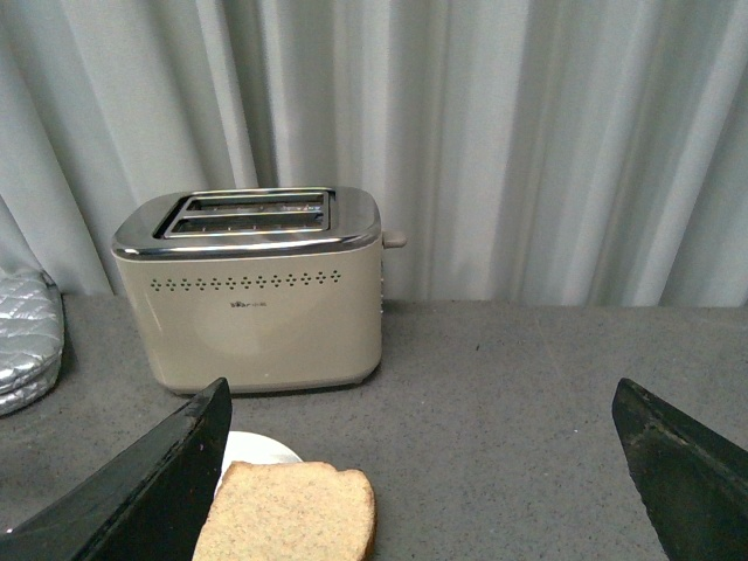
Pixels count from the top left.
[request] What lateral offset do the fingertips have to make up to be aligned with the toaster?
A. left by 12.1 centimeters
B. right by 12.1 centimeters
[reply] A
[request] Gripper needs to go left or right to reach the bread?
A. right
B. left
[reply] B
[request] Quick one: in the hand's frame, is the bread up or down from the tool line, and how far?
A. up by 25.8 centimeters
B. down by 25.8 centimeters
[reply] B
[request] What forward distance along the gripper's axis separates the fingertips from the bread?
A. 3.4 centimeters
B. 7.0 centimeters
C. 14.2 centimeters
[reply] C
